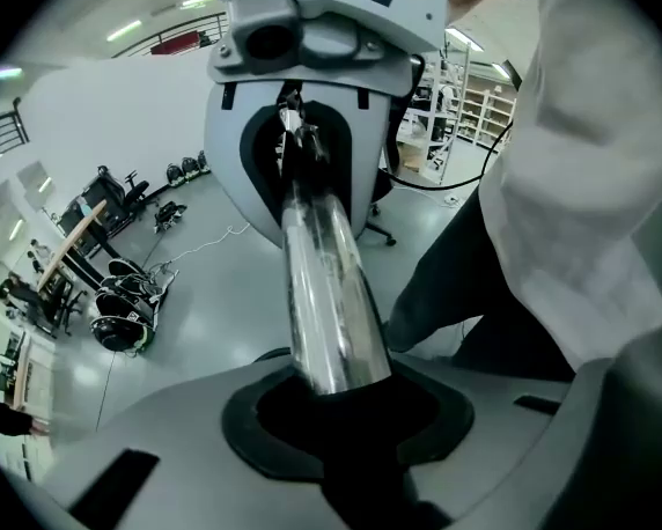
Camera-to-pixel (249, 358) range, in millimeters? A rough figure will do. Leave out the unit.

810

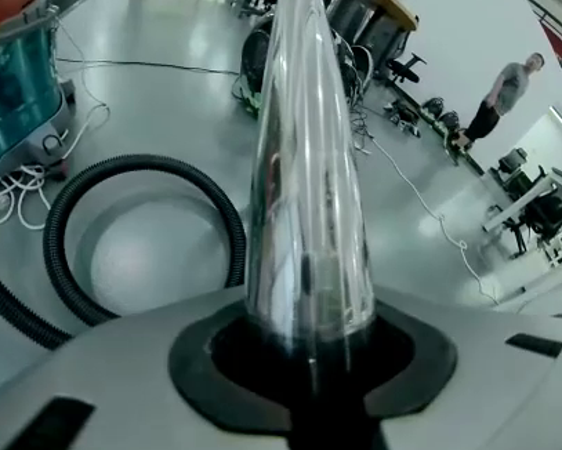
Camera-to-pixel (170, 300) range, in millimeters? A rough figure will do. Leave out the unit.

408

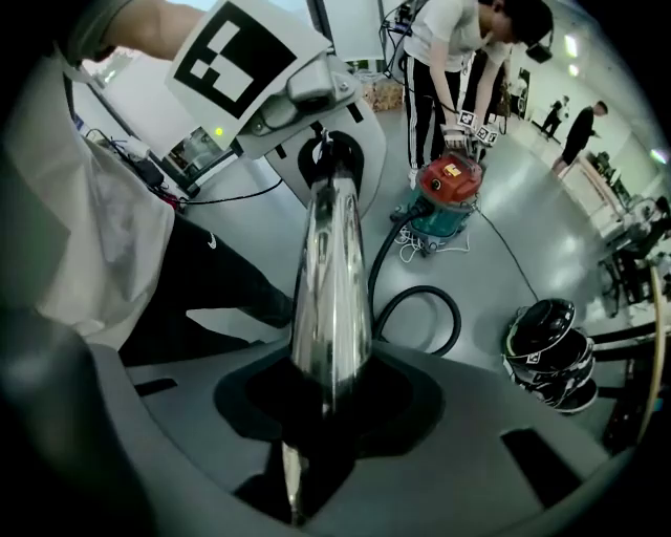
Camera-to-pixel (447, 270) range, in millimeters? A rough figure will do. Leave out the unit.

801

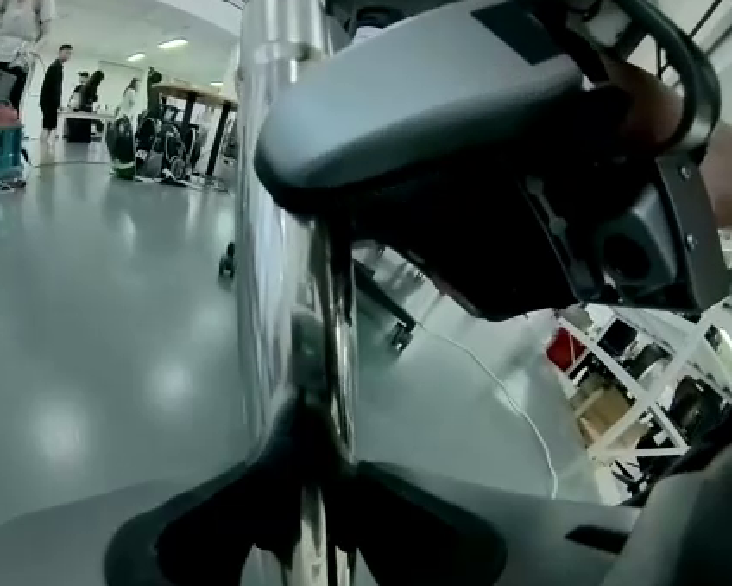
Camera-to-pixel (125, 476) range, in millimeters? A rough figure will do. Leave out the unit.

193

